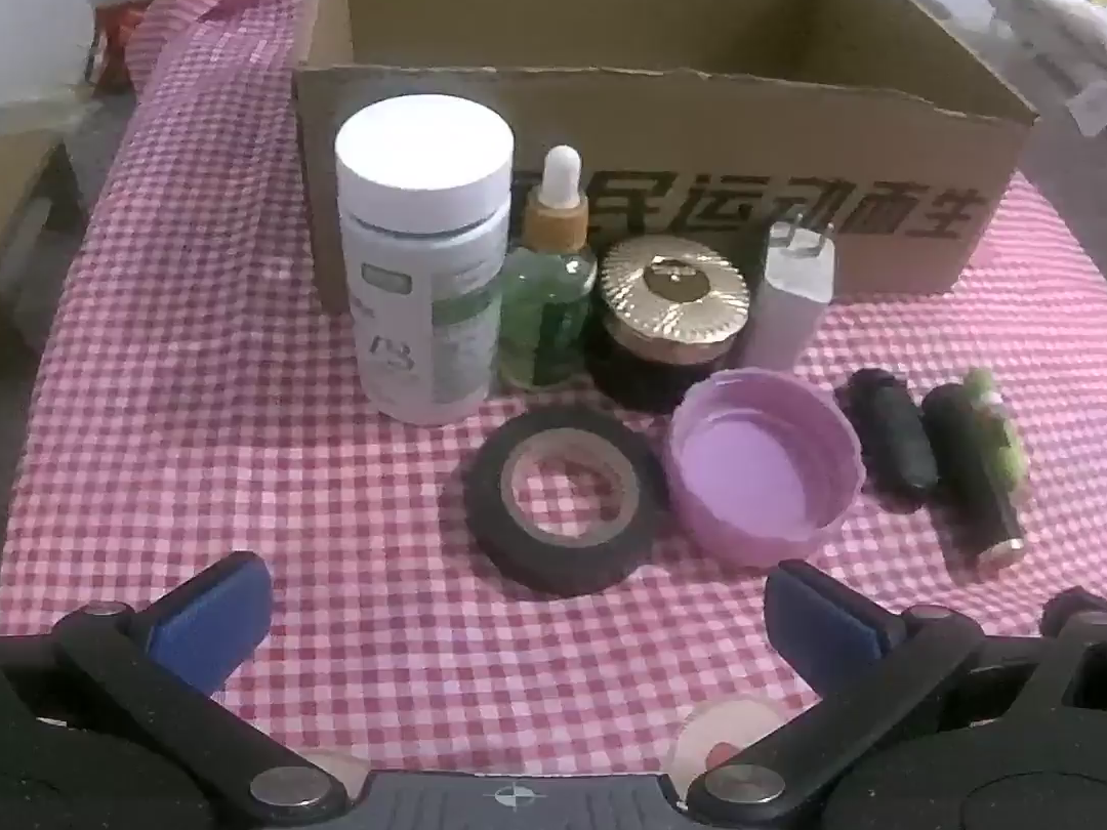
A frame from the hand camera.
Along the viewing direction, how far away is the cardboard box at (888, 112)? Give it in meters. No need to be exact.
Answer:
0.25 meters.
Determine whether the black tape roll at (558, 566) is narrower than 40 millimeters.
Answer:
Nope
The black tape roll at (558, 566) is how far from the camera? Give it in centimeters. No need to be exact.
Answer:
About 23 centimeters from the camera.
